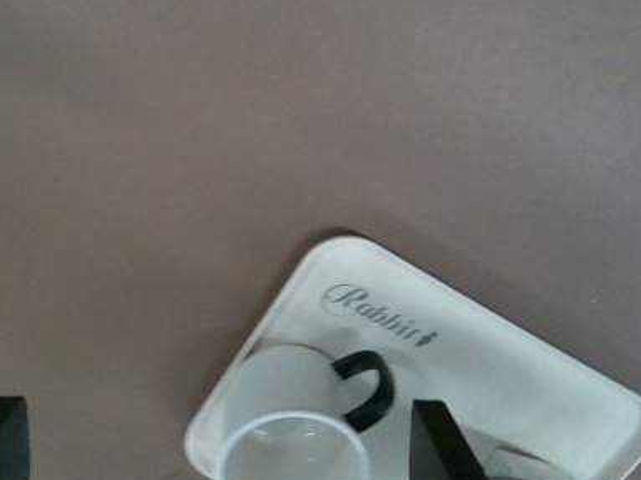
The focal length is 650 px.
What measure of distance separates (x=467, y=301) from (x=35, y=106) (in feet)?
1.044

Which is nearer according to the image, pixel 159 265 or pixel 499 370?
pixel 159 265

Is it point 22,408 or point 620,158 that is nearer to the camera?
point 22,408

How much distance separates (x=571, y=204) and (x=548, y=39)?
11.3cm

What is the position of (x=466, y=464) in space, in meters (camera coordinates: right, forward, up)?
(0.027, 0.127, -0.042)

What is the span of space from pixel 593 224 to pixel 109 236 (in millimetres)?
329

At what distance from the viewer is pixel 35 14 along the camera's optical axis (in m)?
0.371

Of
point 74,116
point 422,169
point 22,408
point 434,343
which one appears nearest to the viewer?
point 22,408

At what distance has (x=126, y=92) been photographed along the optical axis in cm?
39.4

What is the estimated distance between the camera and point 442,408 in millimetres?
148

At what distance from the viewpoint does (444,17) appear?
0.398 meters

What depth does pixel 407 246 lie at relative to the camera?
17.81 inches

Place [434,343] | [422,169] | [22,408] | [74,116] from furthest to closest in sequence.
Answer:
[434,343] > [422,169] > [74,116] > [22,408]

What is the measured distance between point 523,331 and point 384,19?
242 millimetres

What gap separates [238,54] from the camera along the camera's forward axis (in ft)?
1.289

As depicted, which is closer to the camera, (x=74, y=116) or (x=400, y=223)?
(x=74, y=116)

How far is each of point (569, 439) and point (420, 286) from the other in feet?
0.591

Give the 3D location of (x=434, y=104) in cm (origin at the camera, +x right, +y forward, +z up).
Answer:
(7.2, 41.8, 8.7)

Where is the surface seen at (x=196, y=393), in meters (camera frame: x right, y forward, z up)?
(-0.092, 0.480, -0.113)

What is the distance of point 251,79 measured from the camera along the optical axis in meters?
0.400

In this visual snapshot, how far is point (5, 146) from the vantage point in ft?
1.307

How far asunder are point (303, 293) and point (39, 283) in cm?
18.3

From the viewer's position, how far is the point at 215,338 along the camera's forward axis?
46.5cm
